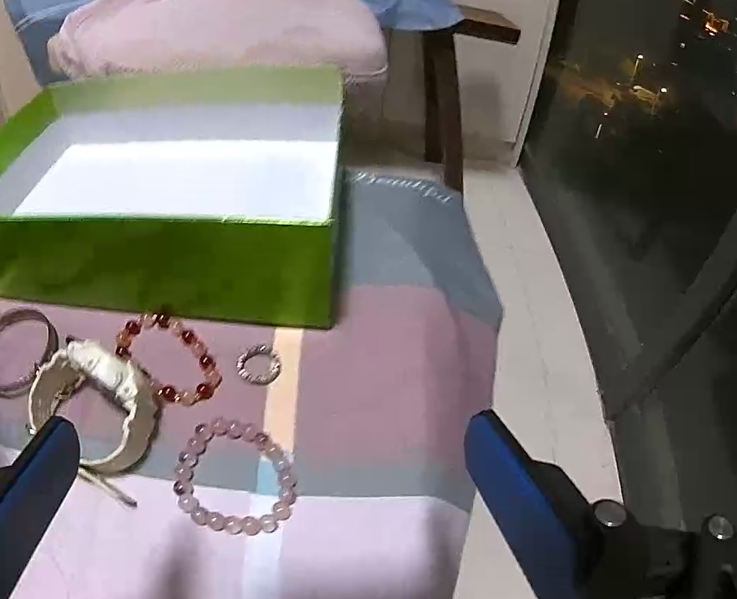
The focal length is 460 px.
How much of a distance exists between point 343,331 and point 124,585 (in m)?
0.171

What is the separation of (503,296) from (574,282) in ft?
0.630

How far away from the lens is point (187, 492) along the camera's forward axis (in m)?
0.183

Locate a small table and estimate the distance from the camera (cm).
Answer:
(356, 564), 17.2 cm

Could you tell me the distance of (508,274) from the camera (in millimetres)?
962

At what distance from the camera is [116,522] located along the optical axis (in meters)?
0.167

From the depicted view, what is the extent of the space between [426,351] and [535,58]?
3.537 ft

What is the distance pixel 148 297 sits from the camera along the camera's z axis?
235 mm

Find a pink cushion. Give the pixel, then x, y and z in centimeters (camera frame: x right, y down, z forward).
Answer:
(222,31), at (-13.6, -27.1, 39.3)

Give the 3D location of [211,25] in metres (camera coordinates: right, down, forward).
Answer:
(-0.155, -0.293, 0.408)

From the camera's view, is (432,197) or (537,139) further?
(537,139)

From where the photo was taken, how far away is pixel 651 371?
2.148 ft

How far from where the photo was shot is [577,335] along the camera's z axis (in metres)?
0.877

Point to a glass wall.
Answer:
(693,98)

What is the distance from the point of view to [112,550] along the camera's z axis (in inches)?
6.21

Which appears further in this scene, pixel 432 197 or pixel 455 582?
pixel 432 197

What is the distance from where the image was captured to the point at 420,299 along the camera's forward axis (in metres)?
0.271

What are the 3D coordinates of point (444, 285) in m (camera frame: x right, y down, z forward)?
(0.047, -0.008, 0.285)

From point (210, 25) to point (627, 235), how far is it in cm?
78.4

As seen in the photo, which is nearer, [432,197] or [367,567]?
[367,567]
